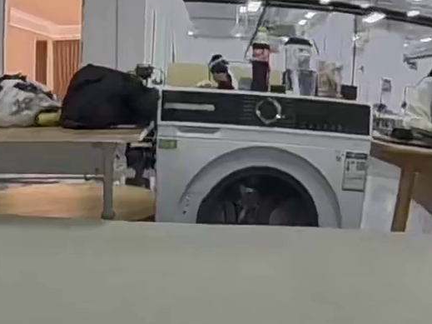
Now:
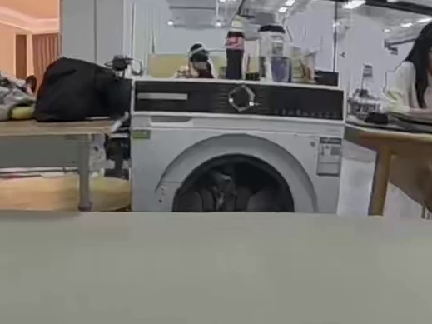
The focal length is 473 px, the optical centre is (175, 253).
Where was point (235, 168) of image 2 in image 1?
[259, 181]
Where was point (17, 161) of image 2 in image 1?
[40, 167]
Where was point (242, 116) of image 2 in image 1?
[269, 128]
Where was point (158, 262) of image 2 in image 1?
[186, 273]
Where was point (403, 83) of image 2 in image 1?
[425, 99]
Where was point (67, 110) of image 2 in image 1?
[93, 117]
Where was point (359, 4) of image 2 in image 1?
[378, 18]
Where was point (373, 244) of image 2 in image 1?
[397, 260]
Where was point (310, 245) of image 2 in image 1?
[335, 259]
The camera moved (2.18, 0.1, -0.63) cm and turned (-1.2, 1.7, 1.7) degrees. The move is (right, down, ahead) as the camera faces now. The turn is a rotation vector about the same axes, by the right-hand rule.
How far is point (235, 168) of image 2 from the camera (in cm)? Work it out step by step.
Same point in image 1: (259, 181)
Lens distortion: small
Corrected for the turn = (259, 181) rotated by (1.2, -1.7, -1.7) degrees = (243, 169)
Parallax in x = 243 − 235 = 8 px, too small to triangulate
Depth by eye ≈ 129.3 cm
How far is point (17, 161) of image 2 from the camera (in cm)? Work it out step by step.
Same point in image 1: (40, 167)
Lens distortion: too large to triangulate
Depth by eye ≈ 123.9 cm
